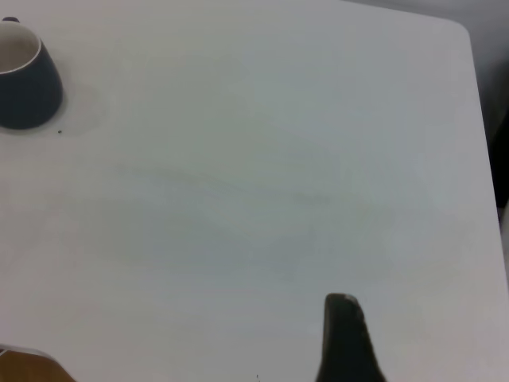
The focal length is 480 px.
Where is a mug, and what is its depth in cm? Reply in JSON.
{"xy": [30, 83], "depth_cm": 49.6}
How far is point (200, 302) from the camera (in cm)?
47.1
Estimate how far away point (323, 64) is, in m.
0.64
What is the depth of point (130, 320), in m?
0.46
